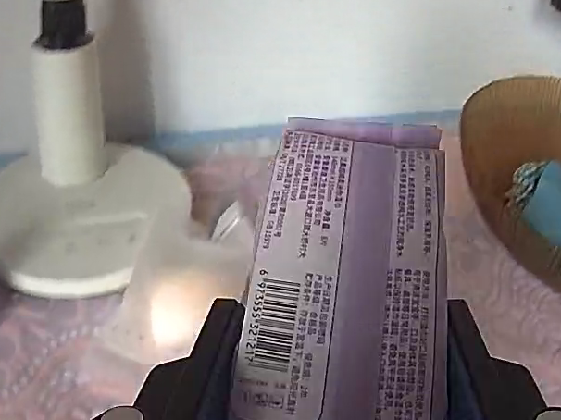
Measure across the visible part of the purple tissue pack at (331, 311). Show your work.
Physical size: about 3.8 cm
Edges: (245, 303), (445, 323)
Size in the image = sqrt((445 - 245)^2 + (323 - 303)^2) = 201 px
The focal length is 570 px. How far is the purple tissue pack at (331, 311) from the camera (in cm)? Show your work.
Depth = focal length * physical size / size in the image = 570 * 3.8 / 201 = 10.8 cm
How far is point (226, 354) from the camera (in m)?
0.096
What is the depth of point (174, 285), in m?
0.287
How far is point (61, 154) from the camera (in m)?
0.358
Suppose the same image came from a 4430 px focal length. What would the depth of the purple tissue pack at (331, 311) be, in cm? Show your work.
Depth = focal length * physical size / size in the image = 4430 * 3.8 / 201 = 83.8 cm
